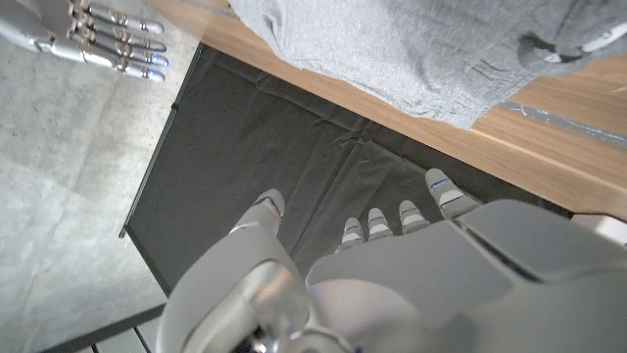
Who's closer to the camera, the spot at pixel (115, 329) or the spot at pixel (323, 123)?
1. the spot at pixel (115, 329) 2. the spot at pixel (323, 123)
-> 2
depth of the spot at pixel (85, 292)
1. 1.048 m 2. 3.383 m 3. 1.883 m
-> 1
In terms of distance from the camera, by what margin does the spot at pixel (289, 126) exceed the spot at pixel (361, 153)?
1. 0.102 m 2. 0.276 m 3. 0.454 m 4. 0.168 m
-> 1
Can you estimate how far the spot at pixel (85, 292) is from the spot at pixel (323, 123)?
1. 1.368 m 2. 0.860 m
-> 1
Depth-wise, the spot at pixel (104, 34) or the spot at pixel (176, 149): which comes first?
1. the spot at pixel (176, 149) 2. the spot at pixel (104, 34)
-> 2
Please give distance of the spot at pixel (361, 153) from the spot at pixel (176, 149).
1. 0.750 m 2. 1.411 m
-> 1
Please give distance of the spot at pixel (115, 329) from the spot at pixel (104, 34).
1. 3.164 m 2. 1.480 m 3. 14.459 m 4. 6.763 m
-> 2
